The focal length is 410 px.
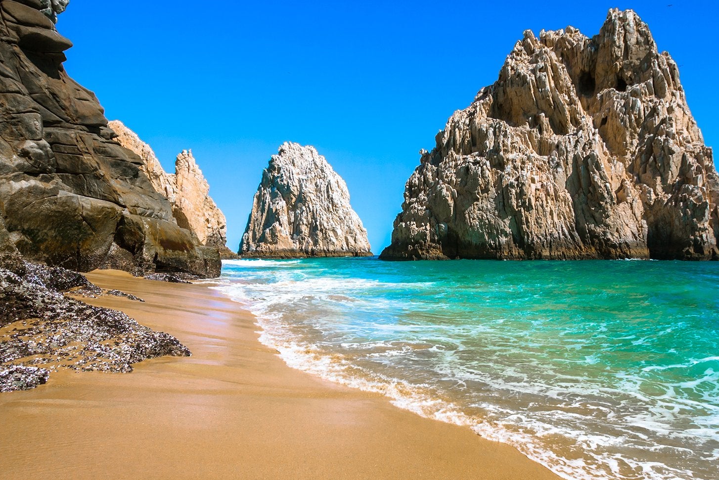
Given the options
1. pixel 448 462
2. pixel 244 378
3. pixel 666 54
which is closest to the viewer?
pixel 448 462

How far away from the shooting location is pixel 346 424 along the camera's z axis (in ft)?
10.4

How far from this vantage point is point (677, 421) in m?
3.58

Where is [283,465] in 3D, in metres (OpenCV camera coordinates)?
(-0.44, 1.31, 2.35)

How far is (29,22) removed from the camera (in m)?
16.1

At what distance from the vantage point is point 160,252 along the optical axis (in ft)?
52.8

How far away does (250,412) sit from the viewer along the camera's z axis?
127 inches

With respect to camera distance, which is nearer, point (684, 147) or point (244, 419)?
point (244, 419)

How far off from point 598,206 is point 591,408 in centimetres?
4568

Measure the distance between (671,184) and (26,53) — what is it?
5421 centimetres

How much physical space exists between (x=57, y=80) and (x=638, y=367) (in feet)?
71.2

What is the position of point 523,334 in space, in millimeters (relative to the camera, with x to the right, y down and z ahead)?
(2982, 1722, 7321)

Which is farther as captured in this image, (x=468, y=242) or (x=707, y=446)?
(x=468, y=242)

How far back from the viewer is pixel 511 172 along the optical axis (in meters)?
46.2

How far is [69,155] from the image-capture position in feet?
49.1

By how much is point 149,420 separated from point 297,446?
1043 millimetres

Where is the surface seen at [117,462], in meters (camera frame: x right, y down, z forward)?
(-1.27, 1.18, 2.16)

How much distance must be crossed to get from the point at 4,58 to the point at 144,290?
35.6 feet

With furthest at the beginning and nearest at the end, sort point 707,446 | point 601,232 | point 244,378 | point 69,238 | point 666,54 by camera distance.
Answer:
point 666,54 → point 601,232 → point 69,238 → point 244,378 → point 707,446

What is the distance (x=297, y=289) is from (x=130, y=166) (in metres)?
10.5

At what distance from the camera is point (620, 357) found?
5.81 metres

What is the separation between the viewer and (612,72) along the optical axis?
52.6 metres

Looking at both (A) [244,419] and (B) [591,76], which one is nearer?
(A) [244,419]
